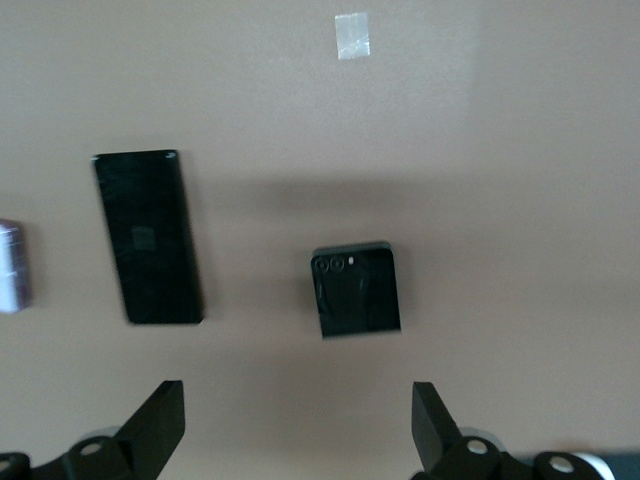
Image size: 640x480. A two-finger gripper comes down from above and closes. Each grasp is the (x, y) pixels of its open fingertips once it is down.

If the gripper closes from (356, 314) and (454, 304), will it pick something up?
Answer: No

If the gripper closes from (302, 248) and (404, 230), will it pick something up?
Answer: No

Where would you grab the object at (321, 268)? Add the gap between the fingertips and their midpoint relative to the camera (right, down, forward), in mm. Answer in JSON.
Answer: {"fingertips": [[305, 295], [406, 284]], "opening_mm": 90, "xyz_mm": [29, 41, 346]}

